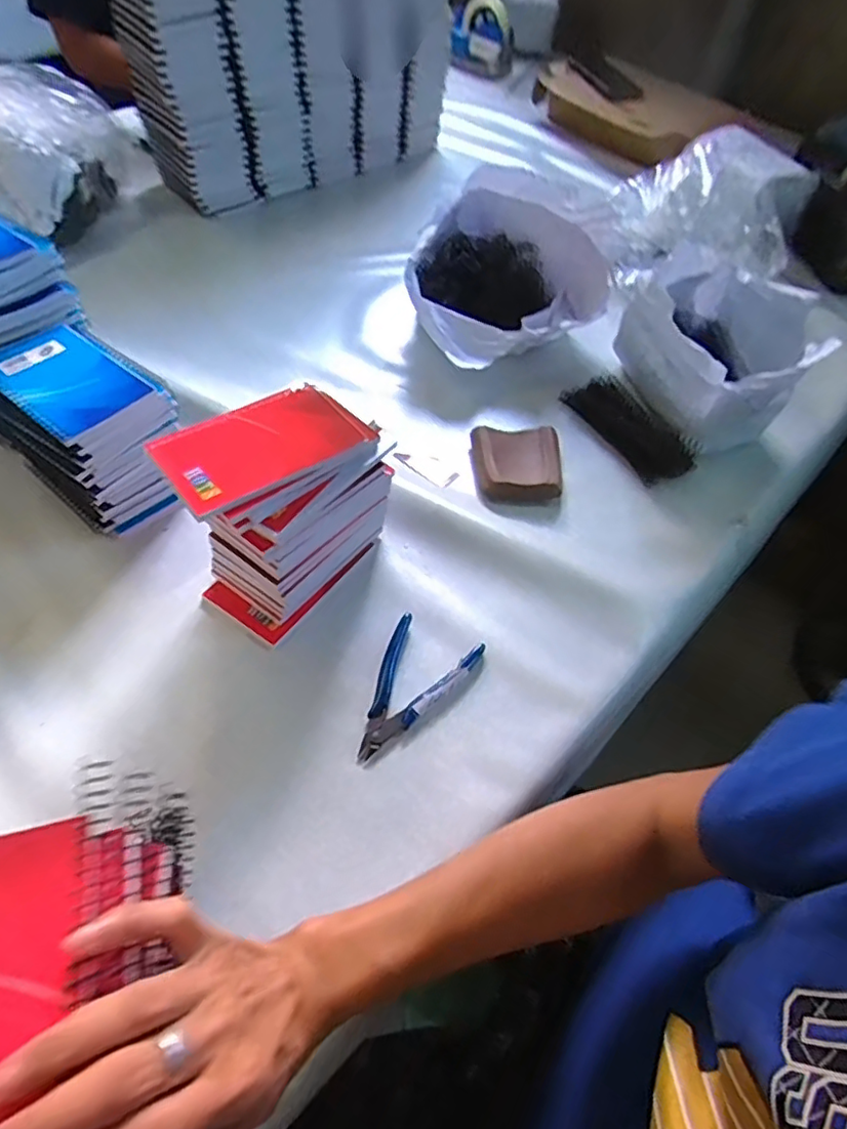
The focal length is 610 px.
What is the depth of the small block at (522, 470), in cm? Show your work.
Opposite edges: (471, 465), (561, 465)
True span across the line of sight ≈ 9.0 cm
Span in the image = 561 - 471 = 90 px
Depth = focal length · true span / span in the image = 610 · 9.0 / 90 = 61.0 cm
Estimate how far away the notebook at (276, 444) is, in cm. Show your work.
Opposite edges: (171, 484), (350, 411)
True span across the line of sight ≈ 13.6 cm
Span in the image = √((350 - 171)² + (484 - 411)²) = 193 px
Depth = focal length · true span / span in the image = 610 · 13.6 / 193 = 43.0 cm
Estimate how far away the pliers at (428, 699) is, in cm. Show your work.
Opposite edges: (408, 624), (357, 758)
True span across the line of sight ≈ 10.8 cm
Span in the image = √((408 - 357)² + (758 - 624)²) = 143 px
Depth = focal length · true span / span in the image = 610 · 10.8 / 143 = 46.1 cm
